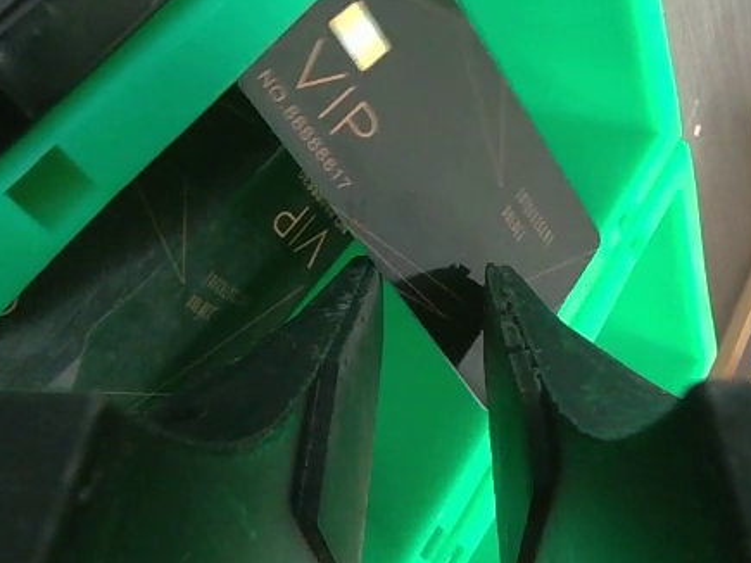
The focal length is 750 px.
distance from fingertips to the dark VIP card located at (378, 90)?
A. 68 mm
B. 41 mm
B
